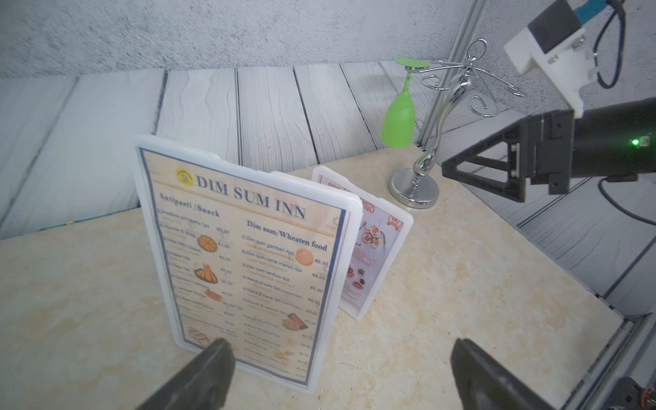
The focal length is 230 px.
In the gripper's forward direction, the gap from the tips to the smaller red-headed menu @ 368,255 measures 22.2 centimeters.
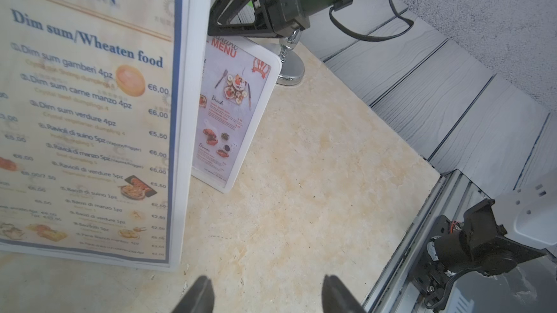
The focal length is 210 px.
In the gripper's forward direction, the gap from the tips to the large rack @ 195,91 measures 9.0 centimeters.
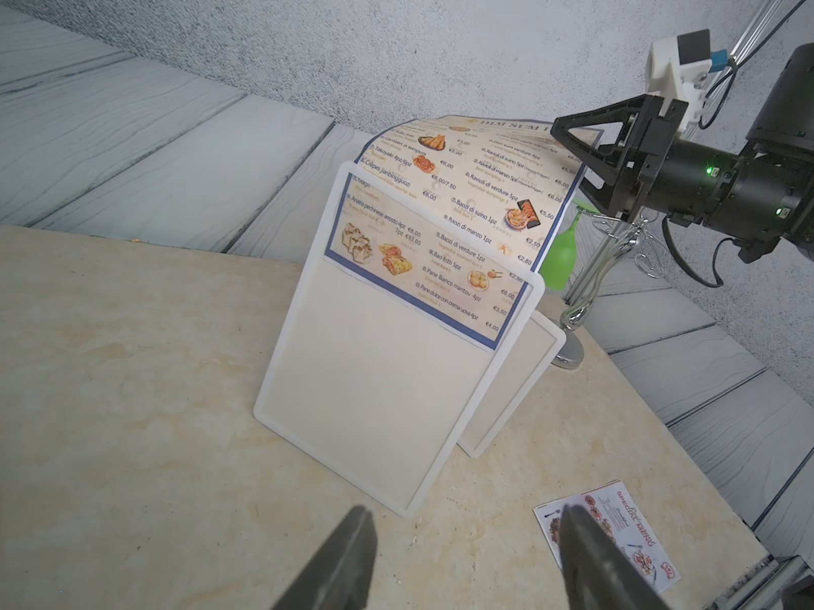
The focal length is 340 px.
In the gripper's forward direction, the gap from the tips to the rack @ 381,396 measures 22.9 centimeters.
